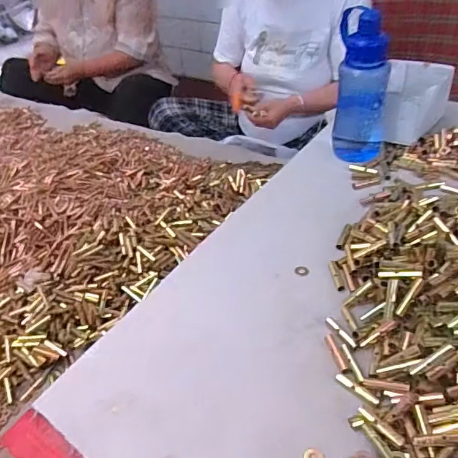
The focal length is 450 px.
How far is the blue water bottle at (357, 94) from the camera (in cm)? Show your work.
Edges: (368, 7), (355, 163)
Real size ≈ 23.7 cm
Apparent size = sqrt((368 - 355)^2 + (163 - 7)^2) = 157 px
Distance from the camera = focal length * real size / apparent size = 450 * 23.7 / 157 = 67.9 cm
